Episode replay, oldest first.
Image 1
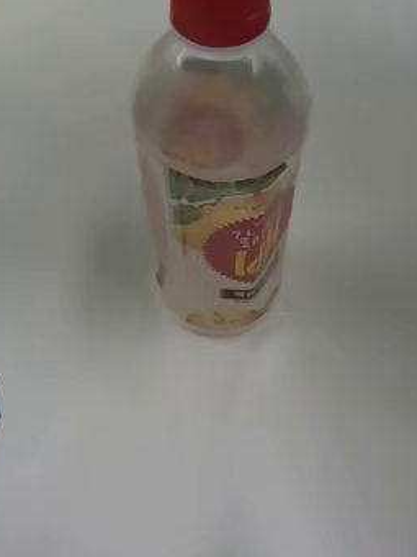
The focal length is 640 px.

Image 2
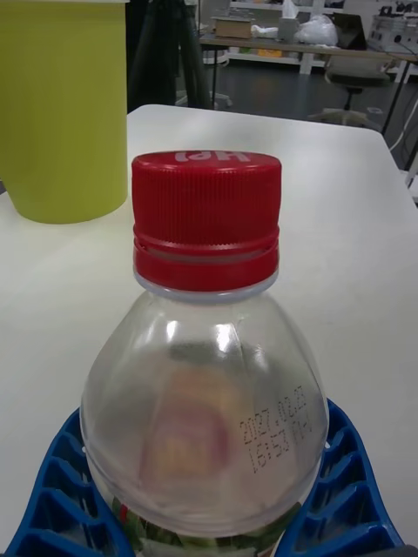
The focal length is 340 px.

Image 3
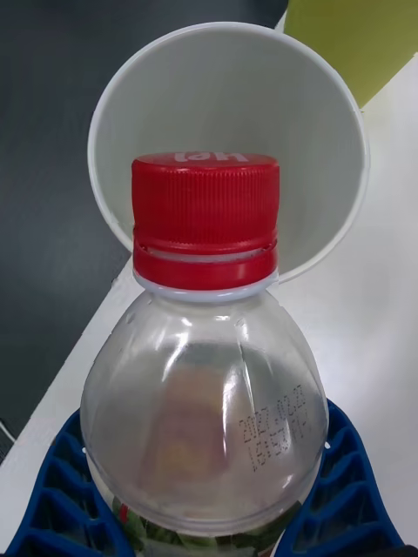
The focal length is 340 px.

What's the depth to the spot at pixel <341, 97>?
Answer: Roughly 26.2 centimeters.
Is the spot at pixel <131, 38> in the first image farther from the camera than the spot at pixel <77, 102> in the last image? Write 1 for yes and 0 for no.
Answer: 0
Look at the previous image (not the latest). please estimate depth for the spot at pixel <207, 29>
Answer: Roughly 246.4 centimeters.
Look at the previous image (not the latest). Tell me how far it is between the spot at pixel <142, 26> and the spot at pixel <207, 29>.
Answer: Roughly 149.3 centimeters.
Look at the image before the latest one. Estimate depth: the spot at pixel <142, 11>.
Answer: Roughly 126.0 centimeters.
